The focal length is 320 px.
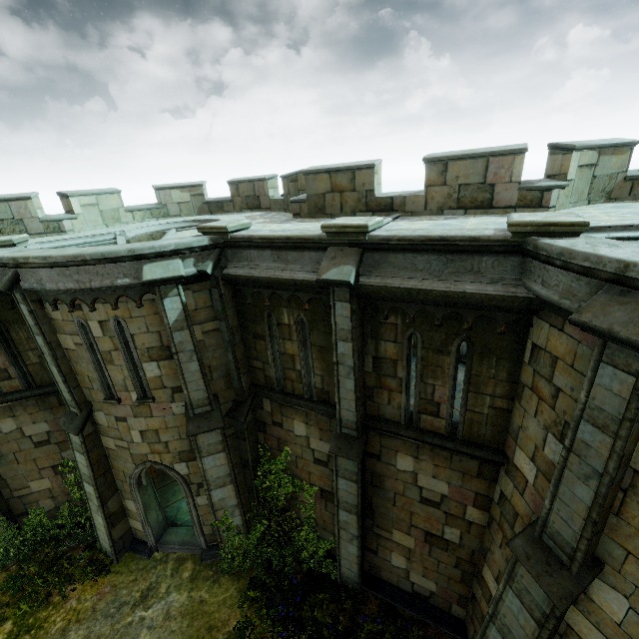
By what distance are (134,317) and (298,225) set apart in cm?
501

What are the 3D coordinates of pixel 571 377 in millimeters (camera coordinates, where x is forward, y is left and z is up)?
(4711, -3717, -861)

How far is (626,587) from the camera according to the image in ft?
14.8

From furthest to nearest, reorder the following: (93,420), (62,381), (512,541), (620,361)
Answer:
1. (93,420)
2. (62,381)
3. (512,541)
4. (620,361)

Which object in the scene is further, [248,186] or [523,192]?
[248,186]

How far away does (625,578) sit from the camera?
14.8ft

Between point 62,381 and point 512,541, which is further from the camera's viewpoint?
point 62,381

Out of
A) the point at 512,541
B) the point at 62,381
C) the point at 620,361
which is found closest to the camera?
the point at 620,361

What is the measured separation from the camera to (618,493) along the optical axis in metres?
4.32

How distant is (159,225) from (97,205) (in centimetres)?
300

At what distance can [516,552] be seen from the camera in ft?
17.9

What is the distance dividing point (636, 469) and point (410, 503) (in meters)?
5.35

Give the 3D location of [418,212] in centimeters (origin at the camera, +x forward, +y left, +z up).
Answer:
(896, -279, 301)

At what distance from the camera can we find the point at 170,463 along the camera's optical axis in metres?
9.76

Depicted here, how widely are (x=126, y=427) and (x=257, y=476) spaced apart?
14.1ft

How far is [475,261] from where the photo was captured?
545cm

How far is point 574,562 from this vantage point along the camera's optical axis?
478cm

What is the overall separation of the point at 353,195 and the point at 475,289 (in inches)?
217

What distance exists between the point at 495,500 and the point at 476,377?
300cm

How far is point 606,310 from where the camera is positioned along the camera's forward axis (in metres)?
3.58

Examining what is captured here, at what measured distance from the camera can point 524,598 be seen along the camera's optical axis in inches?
218

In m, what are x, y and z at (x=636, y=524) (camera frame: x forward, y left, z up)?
(4.21, -4.17, -2.70)

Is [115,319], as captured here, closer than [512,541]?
No
